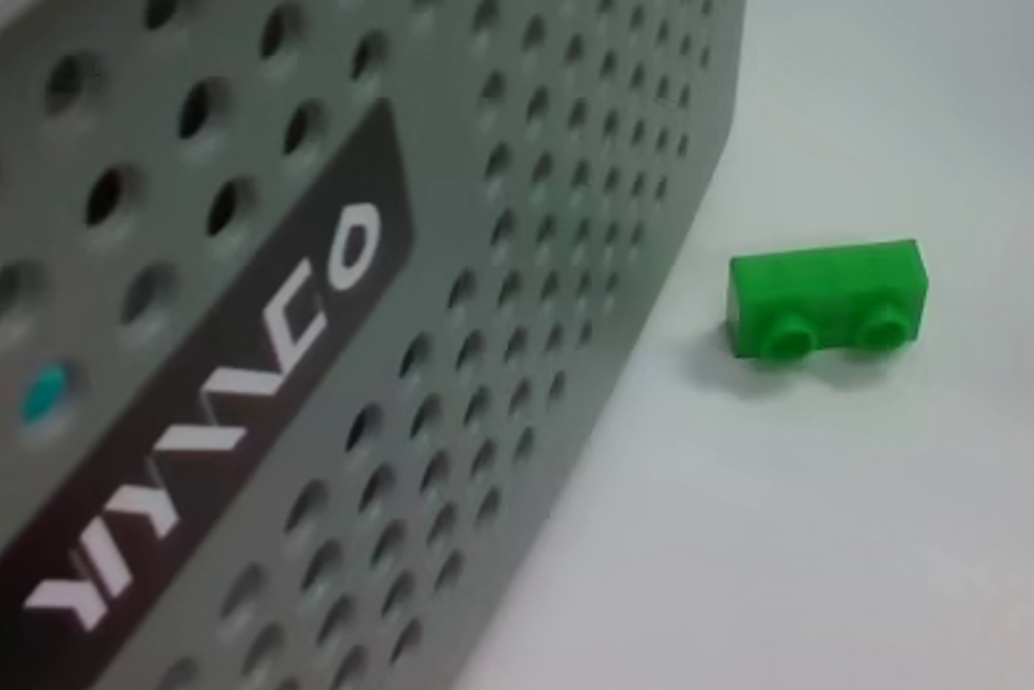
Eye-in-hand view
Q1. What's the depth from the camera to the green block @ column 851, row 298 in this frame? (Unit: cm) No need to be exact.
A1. about 26 centimeters

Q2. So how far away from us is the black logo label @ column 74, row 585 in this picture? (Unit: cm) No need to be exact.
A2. about 12 centimeters

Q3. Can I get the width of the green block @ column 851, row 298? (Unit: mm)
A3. about 16 millimeters

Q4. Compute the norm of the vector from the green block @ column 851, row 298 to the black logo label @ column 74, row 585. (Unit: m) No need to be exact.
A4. about 0.16 meters

